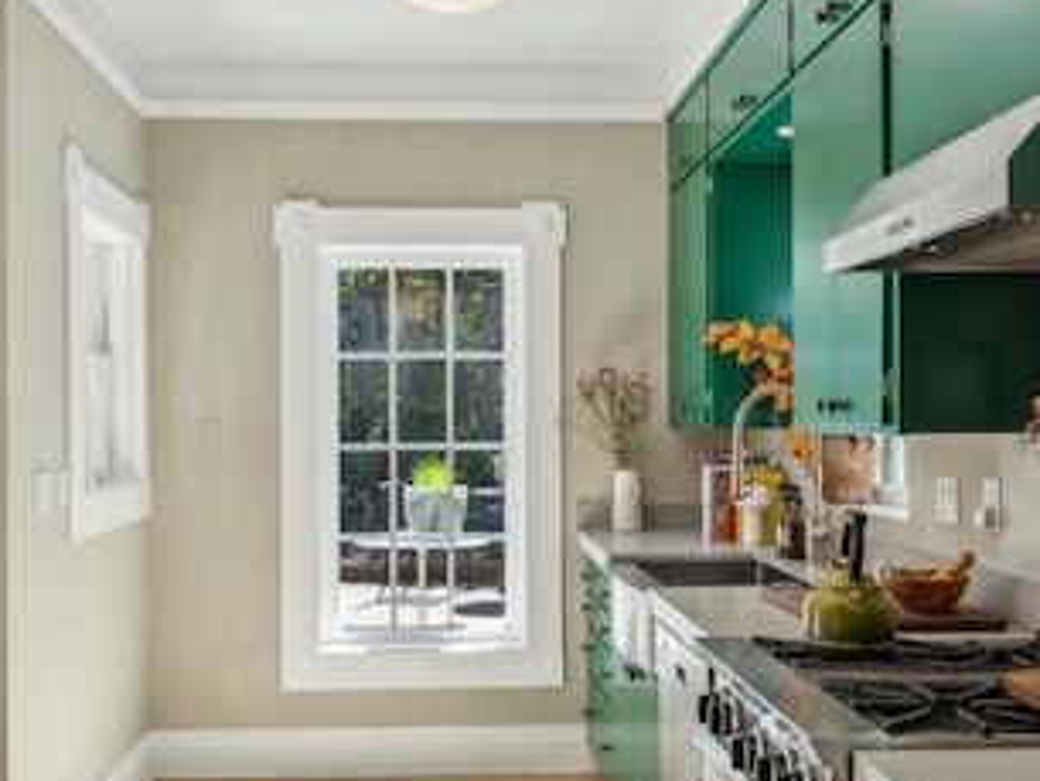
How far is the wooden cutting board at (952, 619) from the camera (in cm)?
250.4
